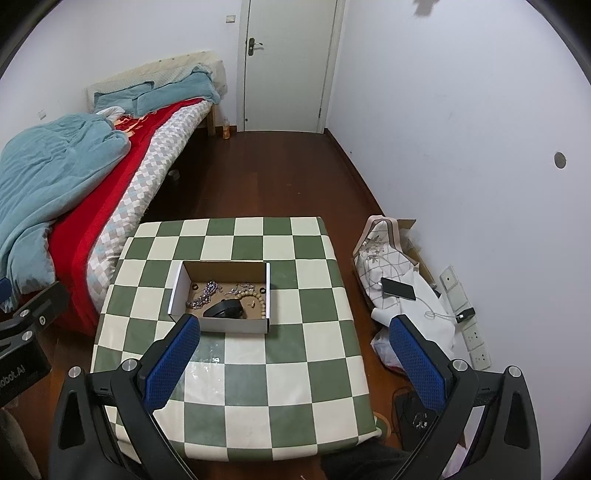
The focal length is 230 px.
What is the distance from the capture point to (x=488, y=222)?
560mm

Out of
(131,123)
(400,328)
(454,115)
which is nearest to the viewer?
(400,328)

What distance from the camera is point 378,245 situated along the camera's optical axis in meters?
0.920

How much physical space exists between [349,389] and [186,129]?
1462mm

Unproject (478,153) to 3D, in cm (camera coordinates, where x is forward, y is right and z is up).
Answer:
(55.4, 65.6, 34.8)

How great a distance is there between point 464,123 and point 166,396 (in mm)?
1019

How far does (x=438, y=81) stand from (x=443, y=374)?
113.0 centimetres

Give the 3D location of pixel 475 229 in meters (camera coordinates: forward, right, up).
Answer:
(0.626, 0.652, 0.078)

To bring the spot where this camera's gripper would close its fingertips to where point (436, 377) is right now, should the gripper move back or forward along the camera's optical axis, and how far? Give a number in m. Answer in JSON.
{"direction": "back", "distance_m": 0.067}

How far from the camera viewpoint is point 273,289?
485mm

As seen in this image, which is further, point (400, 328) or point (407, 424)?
point (407, 424)

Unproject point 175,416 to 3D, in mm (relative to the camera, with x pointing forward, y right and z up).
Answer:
(282, -211, -294)

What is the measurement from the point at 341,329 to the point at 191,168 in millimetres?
1691

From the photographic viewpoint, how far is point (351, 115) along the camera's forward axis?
160.1 cm

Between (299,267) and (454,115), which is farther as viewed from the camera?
(454,115)

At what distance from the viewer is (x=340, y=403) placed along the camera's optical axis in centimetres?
33.8

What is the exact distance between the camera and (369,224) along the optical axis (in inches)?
34.61

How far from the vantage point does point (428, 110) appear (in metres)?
0.758

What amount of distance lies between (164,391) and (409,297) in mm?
882

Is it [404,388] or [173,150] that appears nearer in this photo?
[404,388]

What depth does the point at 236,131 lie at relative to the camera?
84.37 inches

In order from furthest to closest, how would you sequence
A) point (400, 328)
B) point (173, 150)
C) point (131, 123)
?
point (131, 123) > point (173, 150) > point (400, 328)

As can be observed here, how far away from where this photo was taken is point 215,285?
46.7 centimetres

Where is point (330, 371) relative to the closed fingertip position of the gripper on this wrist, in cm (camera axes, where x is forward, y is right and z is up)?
(25.0, 6.5, -18.7)

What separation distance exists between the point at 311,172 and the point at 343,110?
2.340 ft

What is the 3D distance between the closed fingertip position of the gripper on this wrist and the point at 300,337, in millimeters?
318

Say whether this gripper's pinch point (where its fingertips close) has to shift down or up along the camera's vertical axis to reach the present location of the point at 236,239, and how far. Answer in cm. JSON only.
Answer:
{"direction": "up", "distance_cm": 6.6}
